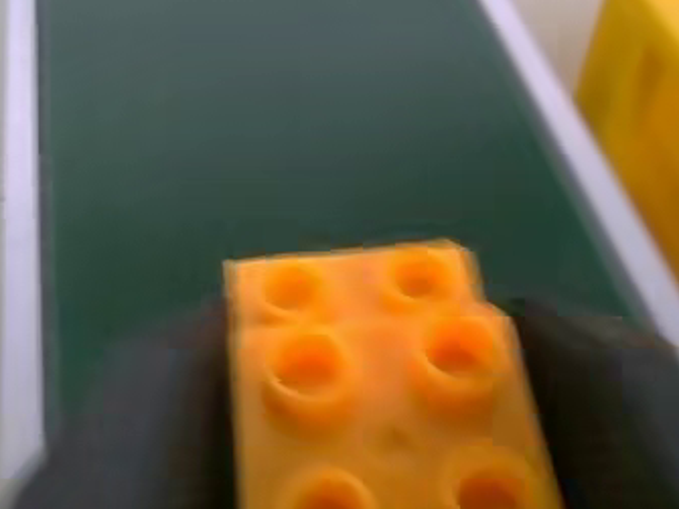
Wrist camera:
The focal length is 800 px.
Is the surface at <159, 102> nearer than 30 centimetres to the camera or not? Yes
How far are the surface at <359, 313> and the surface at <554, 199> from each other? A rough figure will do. 5 centimetres
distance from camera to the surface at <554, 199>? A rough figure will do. 13 centimetres
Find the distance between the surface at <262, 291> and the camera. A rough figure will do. 10 centimetres
